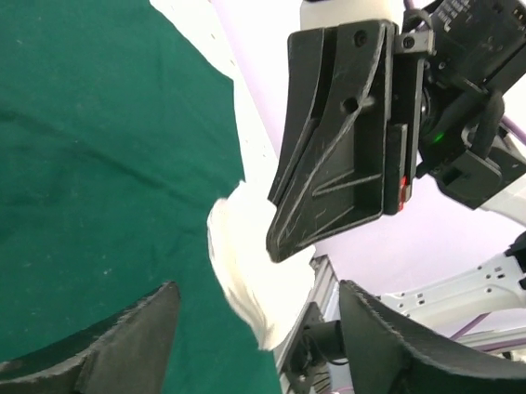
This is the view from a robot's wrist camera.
Prompt: Quick one: lateral offset from the jaws to the green cloth at x=109, y=152?
A: left by 15.8 centimetres
B: right by 15.8 centimetres
Response: A

Prompt: Compute the depth of the green cloth at x=109, y=152 in camera coordinates.
A: 58.6 centimetres
B: 35.4 centimetres
C: 21.4 centimetres
Response: B

